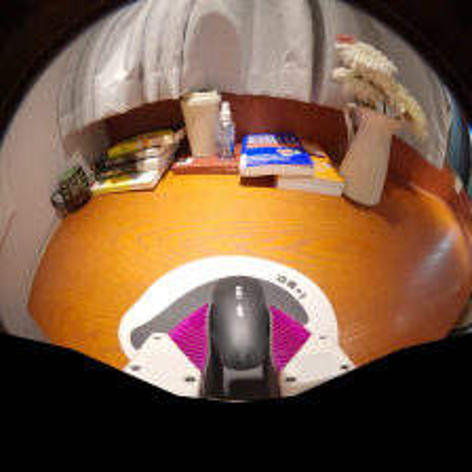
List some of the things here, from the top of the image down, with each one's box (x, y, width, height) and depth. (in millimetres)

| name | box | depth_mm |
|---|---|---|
| white paper cup | [181, 91, 40, 67] | 316 |
| clear spray bottle | [217, 101, 19, 59] | 339 |
| white flower vase | [339, 103, 63, 103] | 295 |
| yellow black book | [107, 124, 78, 34] | 349 |
| blue book | [240, 133, 74, 44] | 367 |
| orange book | [276, 141, 67, 55] | 332 |
| red book | [171, 152, 69, 23] | 398 |

